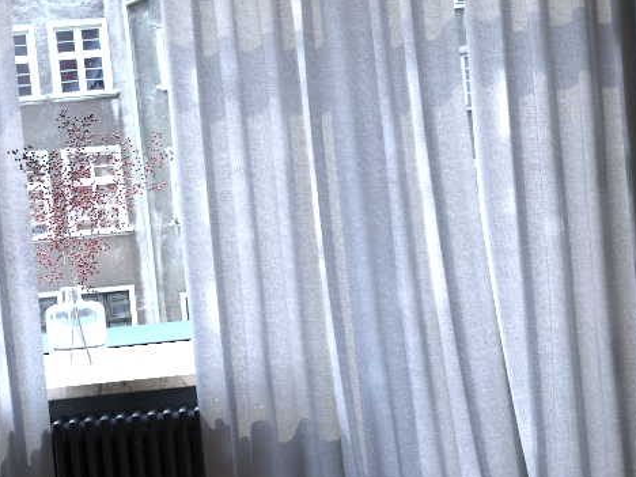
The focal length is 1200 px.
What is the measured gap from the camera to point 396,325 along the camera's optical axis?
138 inches

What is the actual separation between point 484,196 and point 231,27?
35.1 inches

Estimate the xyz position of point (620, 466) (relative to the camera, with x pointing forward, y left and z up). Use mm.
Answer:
(3618, -915, -690)

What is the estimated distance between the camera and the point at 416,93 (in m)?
3.56

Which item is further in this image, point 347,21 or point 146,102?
point 146,102

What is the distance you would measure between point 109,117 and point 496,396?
1.51m

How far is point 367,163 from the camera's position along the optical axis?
3.50 m

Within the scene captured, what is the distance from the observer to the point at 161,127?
12.8 ft

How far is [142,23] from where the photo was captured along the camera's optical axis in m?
3.89

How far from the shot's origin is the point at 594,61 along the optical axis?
11.7ft

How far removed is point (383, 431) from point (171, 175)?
1079mm

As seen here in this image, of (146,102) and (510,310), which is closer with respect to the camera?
(510,310)

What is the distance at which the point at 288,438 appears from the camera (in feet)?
11.5

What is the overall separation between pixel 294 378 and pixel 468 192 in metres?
0.75

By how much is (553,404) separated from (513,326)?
0.26m

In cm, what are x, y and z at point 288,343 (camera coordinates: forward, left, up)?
(353, 9, -31)

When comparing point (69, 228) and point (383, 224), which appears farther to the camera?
point (69, 228)

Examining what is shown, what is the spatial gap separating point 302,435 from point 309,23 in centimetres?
120

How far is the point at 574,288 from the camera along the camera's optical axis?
140 inches

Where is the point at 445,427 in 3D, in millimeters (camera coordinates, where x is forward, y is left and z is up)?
(3495, -370, -550)

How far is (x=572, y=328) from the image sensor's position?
357cm
